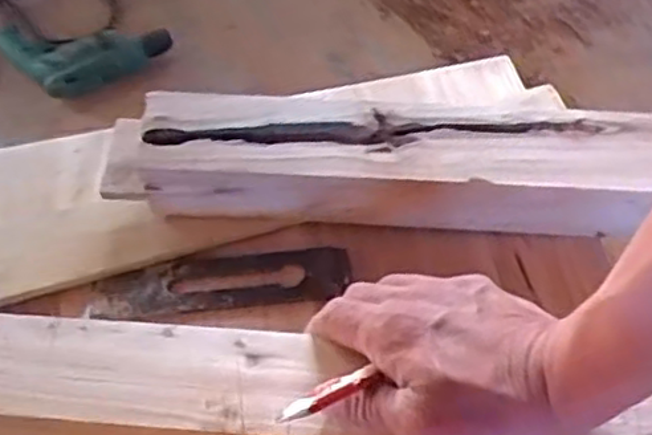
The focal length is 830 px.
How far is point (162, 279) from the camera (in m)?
0.533
